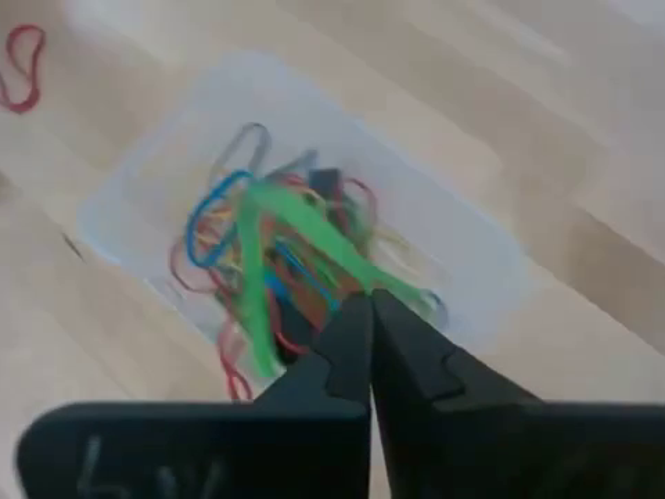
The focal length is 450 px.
How much farther from the camera is the surface at (241, 104) than the surface at (611, 354)? Round it.
Something like 0.06 meters.
What's the z-distance of the surface at (478, 191) from the camera? Round it.
It's 0.30 meters away.
How distant is the surface at (611, 354) from the surface at (412, 269)? Round it.
Just about 0.13 meters.
Estimate depth: the surface at (412, 269). Round it.
Roughly 0.29 meters from the viewpoint.
the depth at the surface at (583, 205)? Round it.
0.30 meters.
